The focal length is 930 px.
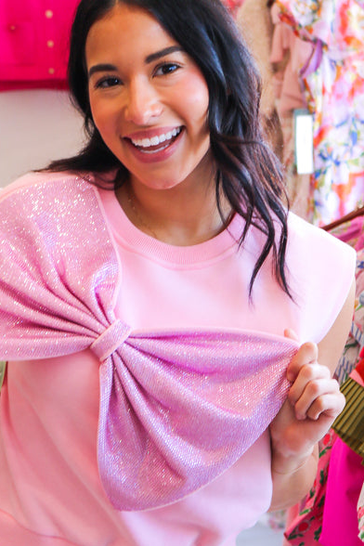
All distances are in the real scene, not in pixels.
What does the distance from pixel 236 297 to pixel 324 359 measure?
0.14 metres

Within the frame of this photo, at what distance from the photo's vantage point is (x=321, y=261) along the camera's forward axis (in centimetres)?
114

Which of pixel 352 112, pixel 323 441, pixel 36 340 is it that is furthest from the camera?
pixel 352 112

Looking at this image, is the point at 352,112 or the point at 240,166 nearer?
the point at 240,166

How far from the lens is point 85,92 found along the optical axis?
3.94ft

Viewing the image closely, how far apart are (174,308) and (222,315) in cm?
6

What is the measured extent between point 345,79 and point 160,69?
1.77 m

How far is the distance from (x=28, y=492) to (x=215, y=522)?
0.22 metres

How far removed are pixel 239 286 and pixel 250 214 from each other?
9 centimetres

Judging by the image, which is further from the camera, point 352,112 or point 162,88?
point 352,112

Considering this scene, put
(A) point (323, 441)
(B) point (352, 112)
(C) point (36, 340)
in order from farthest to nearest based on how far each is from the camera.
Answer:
(B) point (352, 112) → (A) point (323, 441) → (C) point (36, 340)

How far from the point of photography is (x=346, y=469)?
4.42 ft

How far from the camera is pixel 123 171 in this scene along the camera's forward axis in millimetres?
1207

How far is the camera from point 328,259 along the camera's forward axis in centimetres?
114

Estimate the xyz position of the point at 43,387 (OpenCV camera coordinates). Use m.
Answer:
(-0.16, 0.13, 1.05)

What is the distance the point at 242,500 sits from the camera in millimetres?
1073

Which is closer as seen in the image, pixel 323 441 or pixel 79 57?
pixel 79 57

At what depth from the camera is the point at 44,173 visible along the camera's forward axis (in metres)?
1.17

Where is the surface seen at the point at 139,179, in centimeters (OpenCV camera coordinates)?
(-5, -11, 111)

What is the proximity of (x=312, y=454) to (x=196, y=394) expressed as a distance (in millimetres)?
281

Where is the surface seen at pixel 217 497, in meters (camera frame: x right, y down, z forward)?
(0.04, 0.26, 1.06)

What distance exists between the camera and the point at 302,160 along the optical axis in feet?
9.00

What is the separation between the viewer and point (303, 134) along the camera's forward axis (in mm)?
2758
